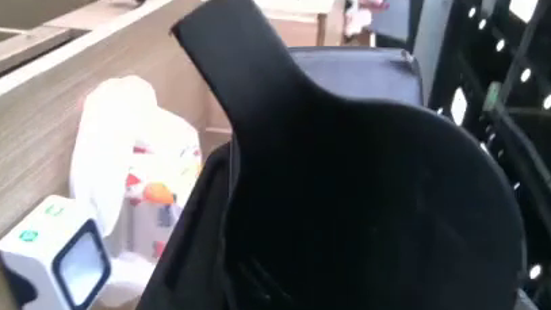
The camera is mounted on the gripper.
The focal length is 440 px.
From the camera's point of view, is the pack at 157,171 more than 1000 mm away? No.
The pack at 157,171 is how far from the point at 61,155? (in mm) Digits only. 119
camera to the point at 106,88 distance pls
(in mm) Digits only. 532
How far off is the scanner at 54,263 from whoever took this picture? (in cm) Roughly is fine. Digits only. 44
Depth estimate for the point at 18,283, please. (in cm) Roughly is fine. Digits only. 44
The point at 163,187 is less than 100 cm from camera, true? Yes.
